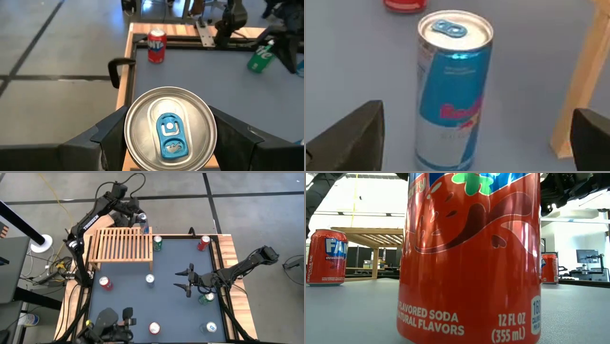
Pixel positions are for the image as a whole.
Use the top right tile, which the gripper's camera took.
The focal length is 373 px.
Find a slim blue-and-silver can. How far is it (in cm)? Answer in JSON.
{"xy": [453, 95], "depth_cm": 25.7}
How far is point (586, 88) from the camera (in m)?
0.29
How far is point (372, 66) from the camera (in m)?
0.43
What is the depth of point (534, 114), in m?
0.39
